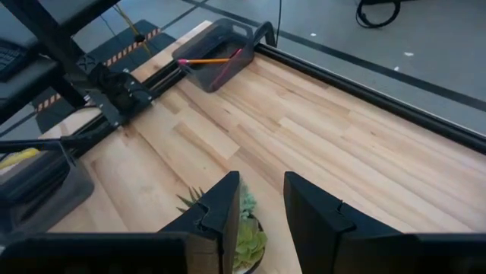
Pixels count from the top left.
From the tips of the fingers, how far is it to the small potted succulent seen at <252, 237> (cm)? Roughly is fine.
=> 26 centimeters.
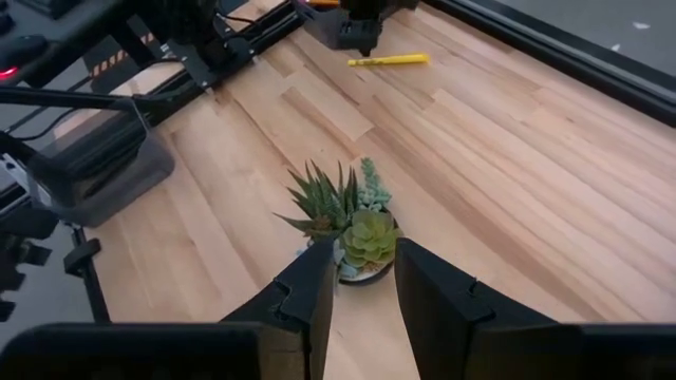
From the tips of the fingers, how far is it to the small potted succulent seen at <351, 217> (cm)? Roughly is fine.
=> 26 centimeters.
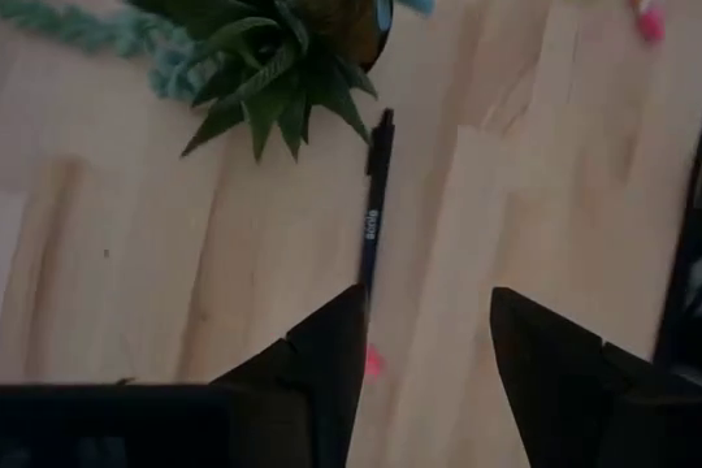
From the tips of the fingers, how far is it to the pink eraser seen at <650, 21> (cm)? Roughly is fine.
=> 32 centimeters.
